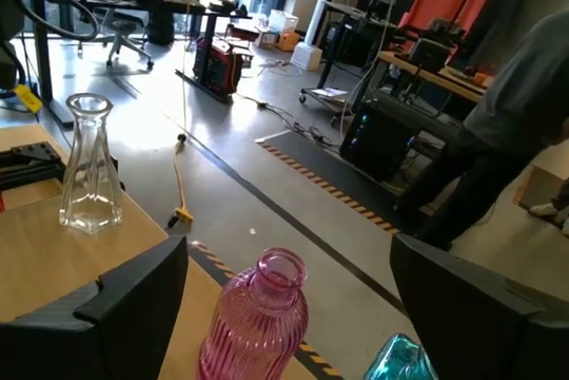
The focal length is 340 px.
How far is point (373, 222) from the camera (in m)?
2.259
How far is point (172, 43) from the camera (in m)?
3.817
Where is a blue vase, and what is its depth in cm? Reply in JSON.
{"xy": [401, 363], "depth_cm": 22.1}
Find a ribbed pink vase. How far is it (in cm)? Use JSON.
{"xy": [260, 318], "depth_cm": 20.1}
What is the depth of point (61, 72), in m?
2.745
